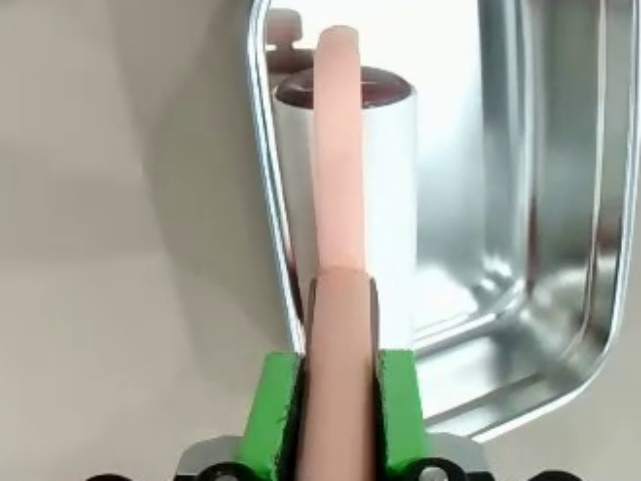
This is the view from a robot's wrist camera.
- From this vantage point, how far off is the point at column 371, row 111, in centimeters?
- 18.7 cm
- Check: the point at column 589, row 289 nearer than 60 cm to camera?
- yes
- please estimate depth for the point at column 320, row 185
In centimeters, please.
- 17.7 cm
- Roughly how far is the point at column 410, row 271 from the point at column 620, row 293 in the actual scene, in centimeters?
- 9.1 cm
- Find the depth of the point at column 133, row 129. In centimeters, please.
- 21.8 cm
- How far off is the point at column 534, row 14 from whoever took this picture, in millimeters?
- 241 mm
